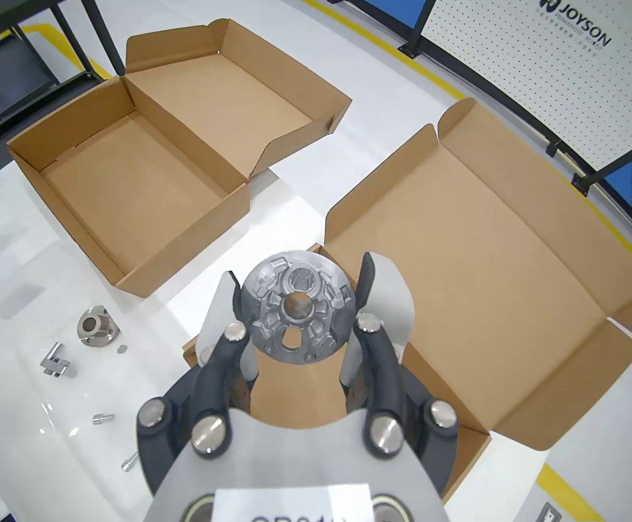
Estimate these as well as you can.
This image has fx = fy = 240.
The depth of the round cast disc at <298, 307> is 0.113 m.
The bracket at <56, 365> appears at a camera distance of 0.290 m.
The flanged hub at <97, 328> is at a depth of 0.297 m.
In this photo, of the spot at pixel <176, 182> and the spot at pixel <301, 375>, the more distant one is the spot at pixel <176, 182>.
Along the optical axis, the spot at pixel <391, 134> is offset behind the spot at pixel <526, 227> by 0.953 m.
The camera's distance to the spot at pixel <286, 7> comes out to 1.512 m.
